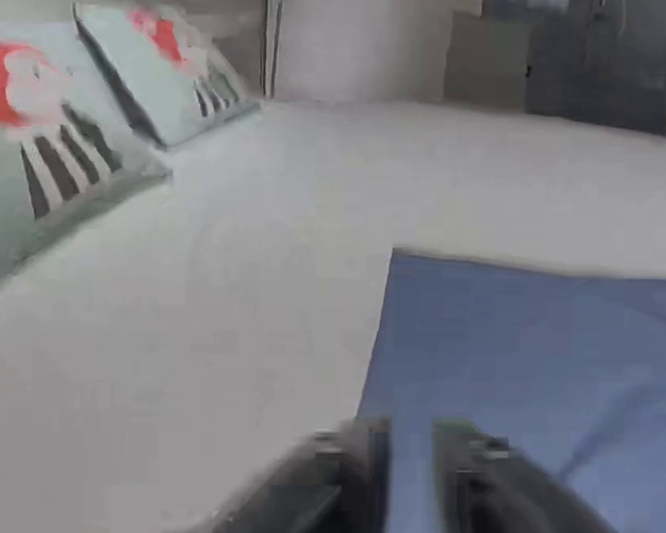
Question: Of the spot at pixel (103, 43) and the spot at pixel (610, 77), is the latter farther from the camera? Yes or no?
Answer: yes

Question: If I drew a straight line from the spot at pixel (256, 172) to the spot at pixel (623, 328), how long would it be? Roughly is fine.
Answer: Roughly 622 millimetres in a straight line.

Question: How far does the camera sit from the spot at pixel (345, 332)? Roughly is fine.
Answer: Looks like 422 millimetres.

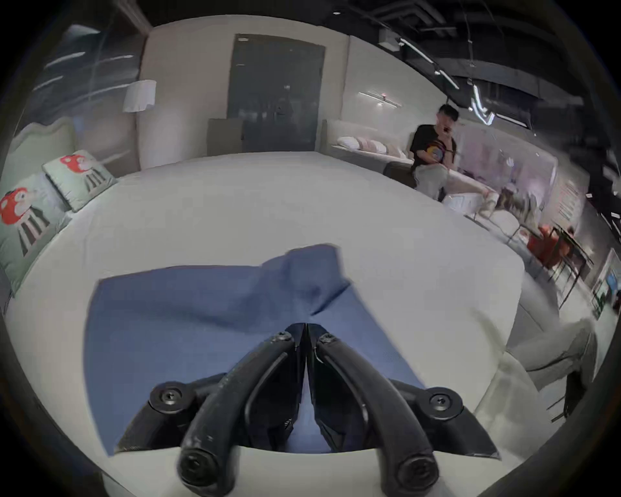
Question: Of the spot at pixel (382, 118) and the spot at pixel (365, 182), is the latter farther from the camera? Yes or no?
Answer: no

Question: If I drew a straight line from the spot at pixel (365, 182) to the spot at pixel (382, 118), how long would it be? Roughly is fine.
Answer: Roughly 3511 millimetres in a straight line.

Question: How far does the camera sit from the spot at pixel (201, 335)? Roughly is fine.
Answer: Looks like 134 millimetres.

